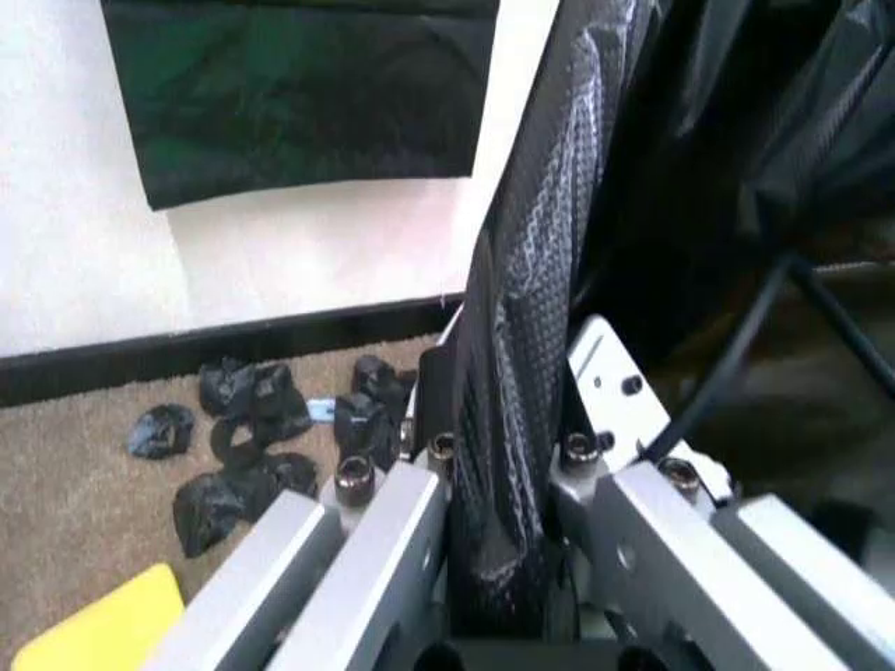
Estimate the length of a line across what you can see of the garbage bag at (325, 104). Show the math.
True size ~ 29.4 cm
Edges: (125, 104), (483, 104)
Size in the image = 483 - 125 = 358 px
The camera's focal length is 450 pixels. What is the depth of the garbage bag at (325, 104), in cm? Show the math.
Distance from the camera = focal length * true size / size in the image = 450 * 29.4 / 358 = 37.0 cm
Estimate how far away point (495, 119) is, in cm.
48.4
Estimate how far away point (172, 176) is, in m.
0.357
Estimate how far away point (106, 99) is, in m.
0.343
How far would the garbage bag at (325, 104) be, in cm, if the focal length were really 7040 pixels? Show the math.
Distance from the camera = focal length * true size / size in the image = 7040 * 29.4 / 358 = 578.1 cm
